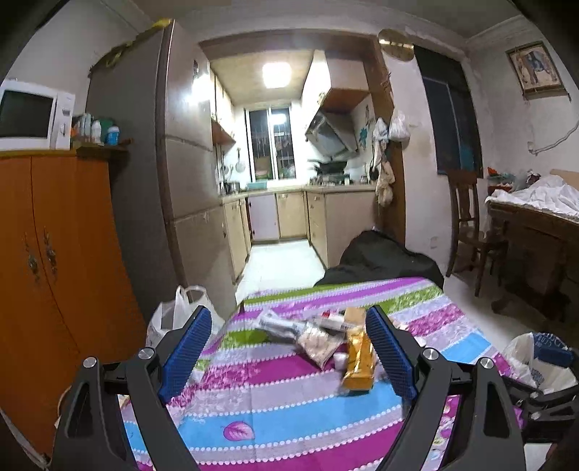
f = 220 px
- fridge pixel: <167, 163>
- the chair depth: 1.5 m.
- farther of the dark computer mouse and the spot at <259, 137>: Dark computer mouse not visible.
